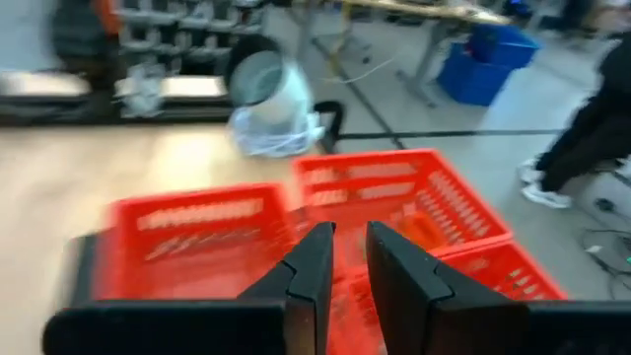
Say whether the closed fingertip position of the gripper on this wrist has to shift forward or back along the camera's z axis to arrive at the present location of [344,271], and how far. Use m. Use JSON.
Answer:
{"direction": "forward", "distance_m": 0.083}

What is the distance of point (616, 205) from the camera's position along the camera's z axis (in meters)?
2.261

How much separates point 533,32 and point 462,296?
5700 mm

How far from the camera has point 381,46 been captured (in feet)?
12.753

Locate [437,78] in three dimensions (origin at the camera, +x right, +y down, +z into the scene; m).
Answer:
(1.304, -1.085, 3.432)

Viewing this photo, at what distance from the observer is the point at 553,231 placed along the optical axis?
1.929m

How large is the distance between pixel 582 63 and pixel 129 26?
20.162 ft

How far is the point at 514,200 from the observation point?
2.091 meters

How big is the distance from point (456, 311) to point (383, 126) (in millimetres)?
2532

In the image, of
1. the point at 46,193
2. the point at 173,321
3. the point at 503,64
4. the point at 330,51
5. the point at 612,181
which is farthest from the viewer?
the point at 330,51

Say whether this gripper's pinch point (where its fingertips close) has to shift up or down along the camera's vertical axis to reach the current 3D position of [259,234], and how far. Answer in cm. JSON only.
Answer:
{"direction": "down", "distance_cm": 2.5}

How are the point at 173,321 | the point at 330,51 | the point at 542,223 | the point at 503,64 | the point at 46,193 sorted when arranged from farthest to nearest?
the point at 330,51 → the point at 503,64 → the point at 542,223 → the point at 46,193 → the point at 173,321

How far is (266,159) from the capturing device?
557 mm

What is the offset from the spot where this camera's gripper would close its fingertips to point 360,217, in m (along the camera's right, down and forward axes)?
(0.031, 0.017, 0.190)

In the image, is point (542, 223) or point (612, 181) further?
point (612, 181)

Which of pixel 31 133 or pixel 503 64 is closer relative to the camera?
pixel 31 133

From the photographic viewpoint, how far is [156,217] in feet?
0.694

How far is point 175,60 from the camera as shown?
6.746ft

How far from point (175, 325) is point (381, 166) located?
10.77 inches

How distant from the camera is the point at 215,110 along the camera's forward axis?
604mm

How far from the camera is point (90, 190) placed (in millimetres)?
436

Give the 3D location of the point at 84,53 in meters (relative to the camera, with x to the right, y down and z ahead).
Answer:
(-0.332, -0.179, 0.452)

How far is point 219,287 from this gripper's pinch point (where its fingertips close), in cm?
15.6

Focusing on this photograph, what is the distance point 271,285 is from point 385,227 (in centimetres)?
4.7

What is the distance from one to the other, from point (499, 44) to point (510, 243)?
3203mm

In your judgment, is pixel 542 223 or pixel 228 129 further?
pixel 542 223

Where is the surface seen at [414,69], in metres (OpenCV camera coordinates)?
(1.084, -1.208, 3.516)
